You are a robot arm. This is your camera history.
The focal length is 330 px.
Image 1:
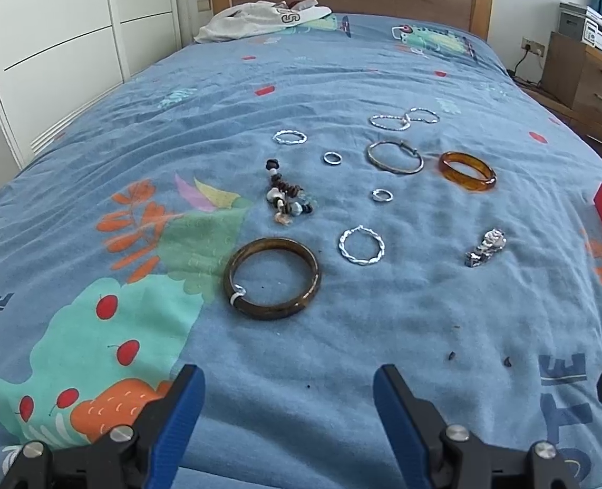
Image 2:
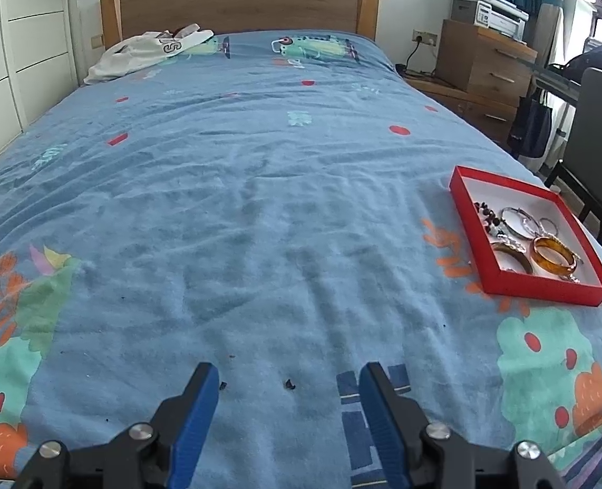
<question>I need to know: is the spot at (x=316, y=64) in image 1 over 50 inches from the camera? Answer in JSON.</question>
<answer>{"answer": false}</answer>
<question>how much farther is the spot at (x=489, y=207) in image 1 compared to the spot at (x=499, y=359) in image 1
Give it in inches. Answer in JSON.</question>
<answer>{"answer_in": 4.5}</answer>
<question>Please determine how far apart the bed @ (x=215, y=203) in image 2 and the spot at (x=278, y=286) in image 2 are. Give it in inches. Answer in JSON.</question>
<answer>{"answer_in": 5.9}</answer>
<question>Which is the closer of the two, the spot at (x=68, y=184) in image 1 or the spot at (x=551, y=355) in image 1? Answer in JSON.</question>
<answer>{"answer": "spot at (x=551, y=355) in image 1"}</answer>
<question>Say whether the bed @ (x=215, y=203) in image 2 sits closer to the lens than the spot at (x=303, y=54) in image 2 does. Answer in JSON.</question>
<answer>{"answer": true}</answer>
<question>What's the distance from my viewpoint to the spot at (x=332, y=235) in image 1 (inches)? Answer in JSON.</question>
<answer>{"answer_in": 11.1}</answer>
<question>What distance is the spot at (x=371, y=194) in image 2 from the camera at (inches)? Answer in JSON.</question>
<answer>{"answer_in": 15.7}</answer>
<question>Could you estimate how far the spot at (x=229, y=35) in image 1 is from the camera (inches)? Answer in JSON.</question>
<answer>{"answer_in": 46.0}</answer>
